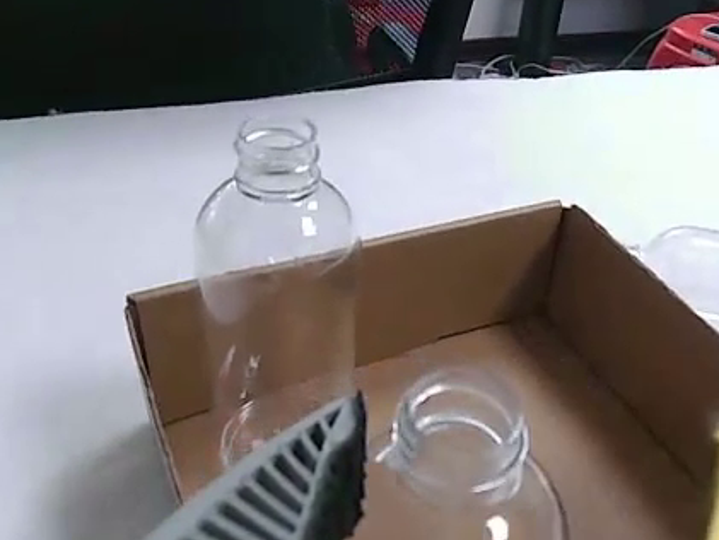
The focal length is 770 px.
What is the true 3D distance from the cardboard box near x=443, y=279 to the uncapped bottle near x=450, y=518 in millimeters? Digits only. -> 79
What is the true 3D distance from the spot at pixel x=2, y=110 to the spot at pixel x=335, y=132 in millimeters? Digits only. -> 273
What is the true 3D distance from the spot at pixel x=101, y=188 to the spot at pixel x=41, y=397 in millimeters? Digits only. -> 125
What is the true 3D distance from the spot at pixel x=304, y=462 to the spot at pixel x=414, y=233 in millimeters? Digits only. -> 152
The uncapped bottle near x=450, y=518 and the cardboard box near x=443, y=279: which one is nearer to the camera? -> uncapped bottle
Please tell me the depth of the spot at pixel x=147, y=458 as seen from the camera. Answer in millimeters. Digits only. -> 243
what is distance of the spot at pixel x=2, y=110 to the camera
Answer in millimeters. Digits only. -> 553
